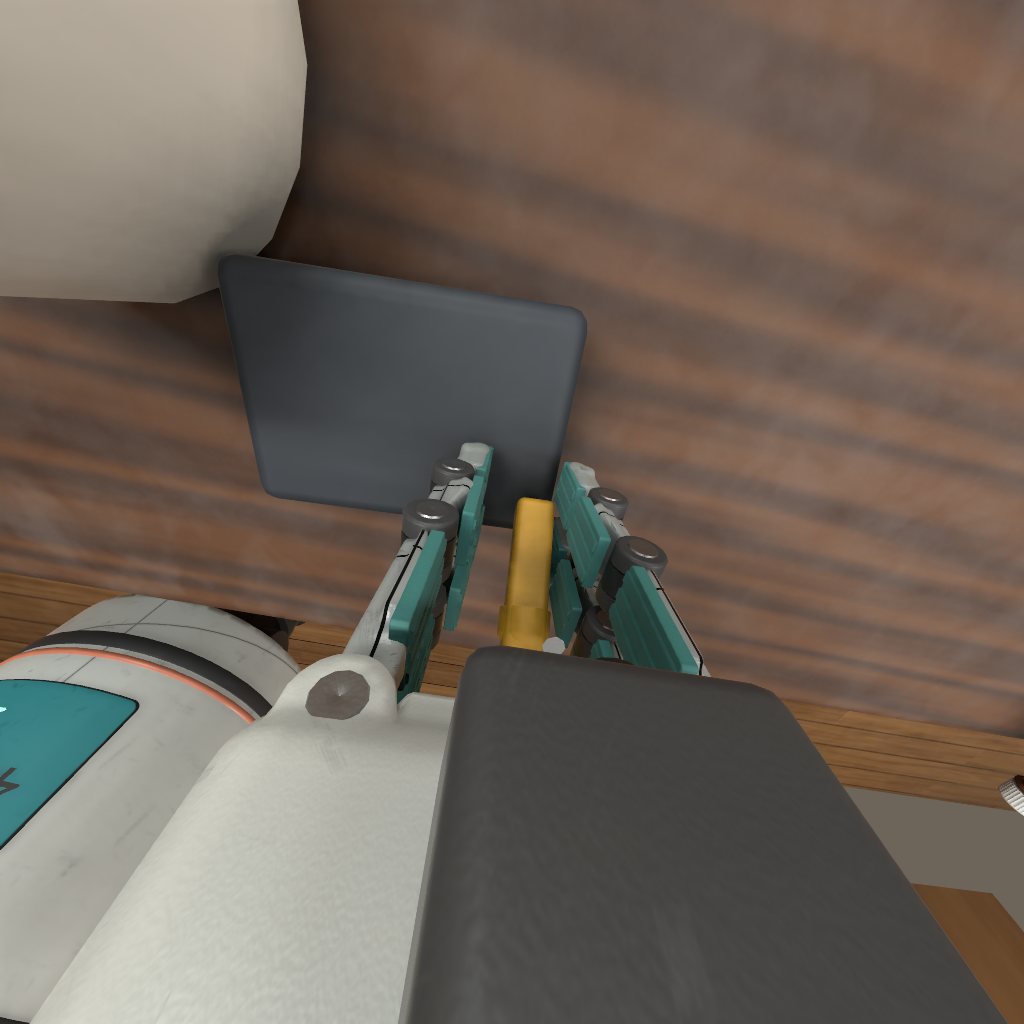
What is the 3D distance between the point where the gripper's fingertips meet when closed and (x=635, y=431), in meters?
0.093

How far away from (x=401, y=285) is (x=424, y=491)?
8.1 centimetres

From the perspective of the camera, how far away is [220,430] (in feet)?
0.662

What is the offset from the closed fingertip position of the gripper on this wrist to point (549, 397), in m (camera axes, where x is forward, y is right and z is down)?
(-0.004, 0.012, -0.051)

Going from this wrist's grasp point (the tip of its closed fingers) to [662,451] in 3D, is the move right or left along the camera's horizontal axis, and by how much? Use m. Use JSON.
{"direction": "right", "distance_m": 0.081}

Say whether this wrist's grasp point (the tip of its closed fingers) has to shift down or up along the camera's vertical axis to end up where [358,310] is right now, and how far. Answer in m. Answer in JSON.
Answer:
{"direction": "up", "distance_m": 0.079}

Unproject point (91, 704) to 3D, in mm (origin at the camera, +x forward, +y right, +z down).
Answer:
(300, -350, 160)

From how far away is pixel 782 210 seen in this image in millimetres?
151

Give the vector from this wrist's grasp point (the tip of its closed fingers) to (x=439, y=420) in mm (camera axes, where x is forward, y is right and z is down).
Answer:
(1, -34, -43)

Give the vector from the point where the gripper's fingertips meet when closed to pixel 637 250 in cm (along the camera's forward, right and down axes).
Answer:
(0.9, 5.2, -12.0)

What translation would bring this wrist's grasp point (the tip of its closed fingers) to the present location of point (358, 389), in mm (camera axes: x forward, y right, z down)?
(-4, -65, -54)

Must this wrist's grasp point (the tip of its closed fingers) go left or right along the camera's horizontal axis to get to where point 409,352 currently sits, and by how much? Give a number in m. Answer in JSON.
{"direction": "left", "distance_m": 0.043}

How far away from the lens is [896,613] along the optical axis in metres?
0.253

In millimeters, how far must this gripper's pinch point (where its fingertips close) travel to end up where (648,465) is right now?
98

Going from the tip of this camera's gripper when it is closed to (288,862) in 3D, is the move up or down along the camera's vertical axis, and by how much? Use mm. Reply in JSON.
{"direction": "down", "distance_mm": 27}

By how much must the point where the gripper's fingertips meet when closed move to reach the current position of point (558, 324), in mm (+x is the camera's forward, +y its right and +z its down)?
(-16, 14, -74)

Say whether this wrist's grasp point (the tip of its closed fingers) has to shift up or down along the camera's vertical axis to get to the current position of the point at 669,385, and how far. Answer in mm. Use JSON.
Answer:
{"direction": "up", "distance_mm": 70}

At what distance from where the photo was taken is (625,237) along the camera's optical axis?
156mm

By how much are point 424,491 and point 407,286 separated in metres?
0.081

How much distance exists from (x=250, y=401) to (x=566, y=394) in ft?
0.429
